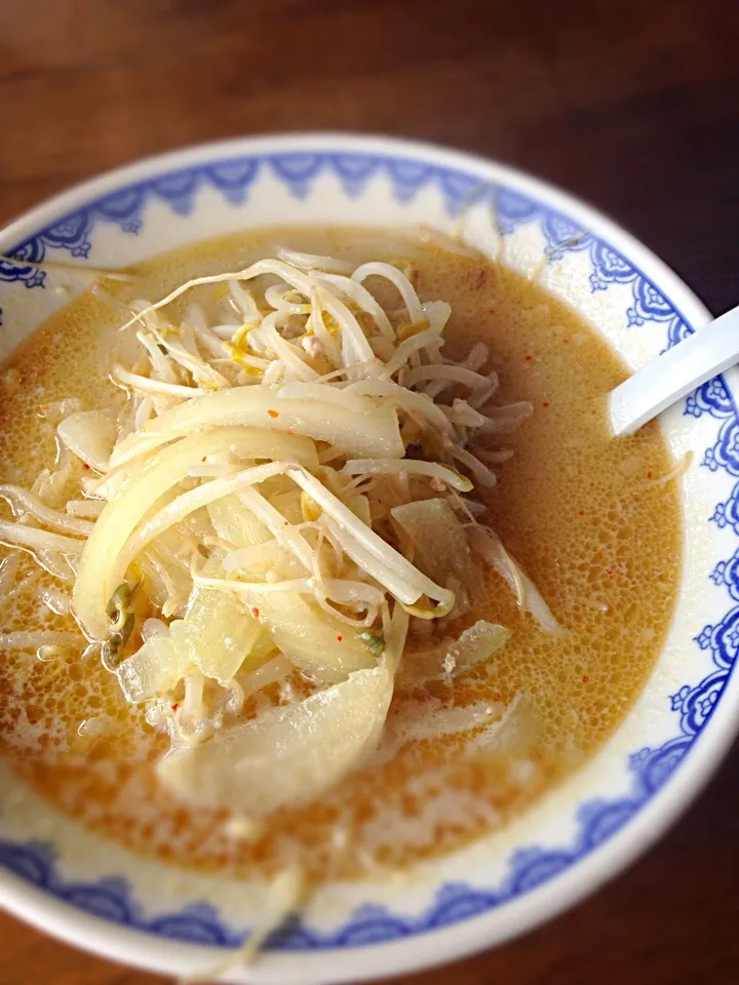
**50 centimeters — is the stir-fried vegetable located at (285, 749) closer than that to the camera?
Options: Yes | No**
Yes

**So how far away from us is the sliced onion located at (271, 418) in this picture?
Options: 27.5 centimeters | 15.7 centimeters**
27.5 centimeters

**Check whether the distance from the camera to the point at (532, 803) is below 10 centimeters.
Options: No | Yes**
No

**Depth to the point at (4, 570), please.
Options: 60.9 centimeters | 29.2 centimeters**
29.2 centimeters

**Let me know the depth of the point at (414, 617).
Options: 75.7 centimeters | 45.9 centimeters | 27.8 centimeters**
27.8 centimeters

**For this image, determine the depth of the point at (66, 795).
Options: 50.5 centimeters | 25.9 centimeters | 13.3 centimeters | 98.5 centimeters**
25.9 centimeters

